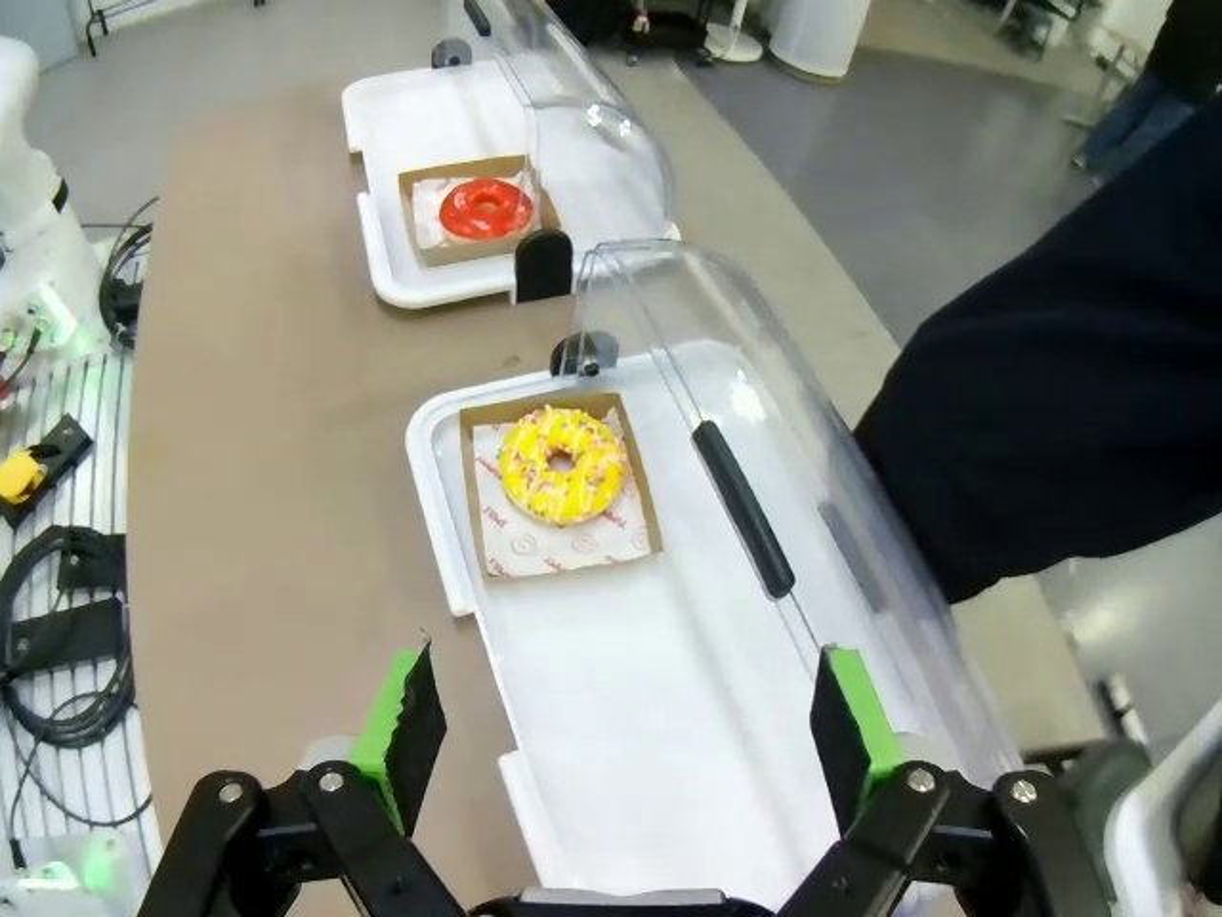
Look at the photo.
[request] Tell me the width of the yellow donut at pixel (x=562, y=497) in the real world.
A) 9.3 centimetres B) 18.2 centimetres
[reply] A
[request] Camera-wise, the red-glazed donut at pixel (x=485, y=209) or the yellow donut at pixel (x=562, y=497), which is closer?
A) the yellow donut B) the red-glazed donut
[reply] A
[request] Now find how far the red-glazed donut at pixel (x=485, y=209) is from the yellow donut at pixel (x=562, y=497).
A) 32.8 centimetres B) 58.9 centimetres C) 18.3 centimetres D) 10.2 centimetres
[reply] A
